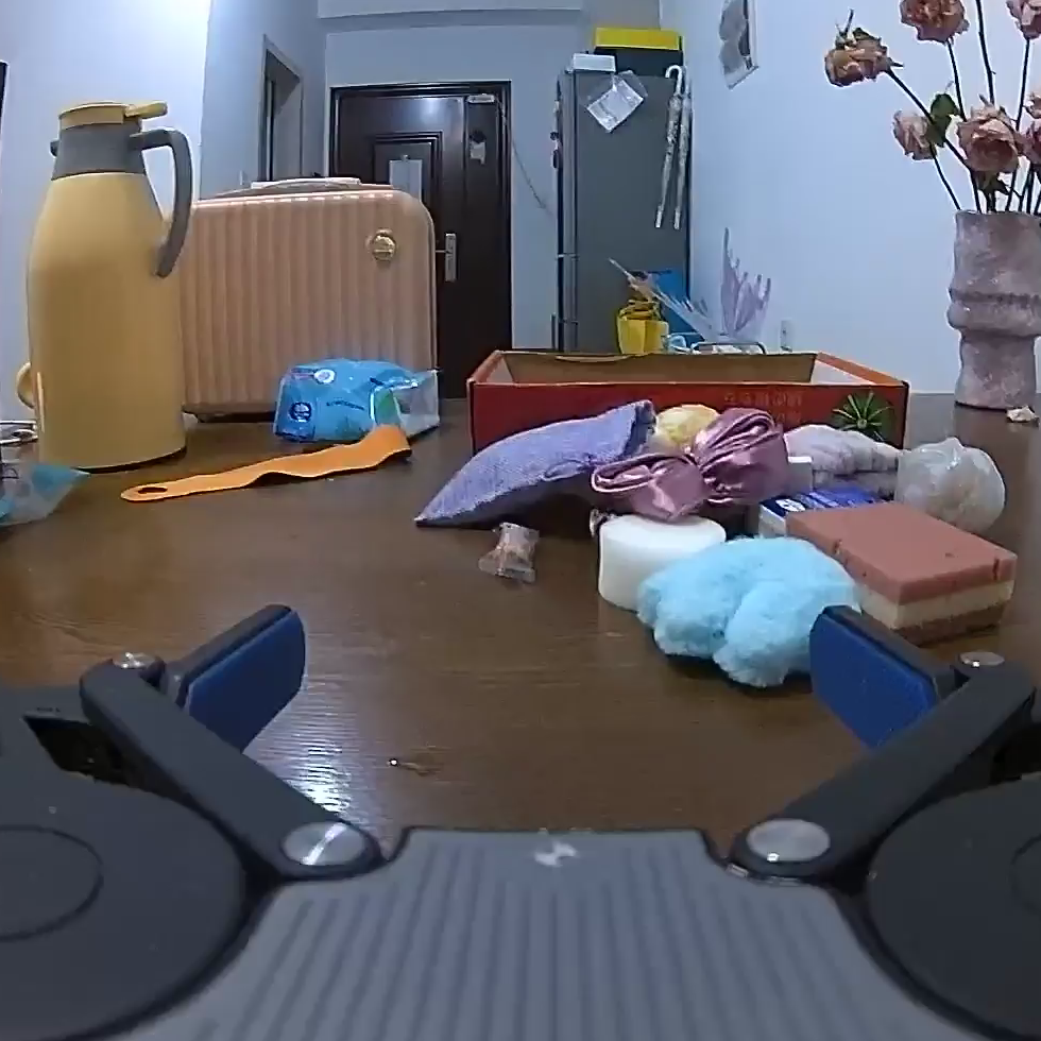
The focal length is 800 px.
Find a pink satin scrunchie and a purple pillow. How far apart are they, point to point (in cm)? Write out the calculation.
Pink satin scrunchie: at (736, 463), depth ~ 41.2 cm
Purple pillow: at (553, 459), depth ~ 43.0 cm
Offset in the image plane ~ 9.6 cm
Depth offset = 43.0 - 41.2 = 1.8 cm
Distance = sqrt(offset in the image plane**2 + depth offset**2) = sqrt(9.6**2 + 1.8**2) = 9.8 cm
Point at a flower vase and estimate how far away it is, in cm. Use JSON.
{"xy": [1002, 295], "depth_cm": 80.6}
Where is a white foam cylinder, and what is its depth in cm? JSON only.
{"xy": [636, 545], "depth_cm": 34.1}
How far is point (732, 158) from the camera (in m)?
2.65
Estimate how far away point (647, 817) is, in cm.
20.0
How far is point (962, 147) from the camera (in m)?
0.70
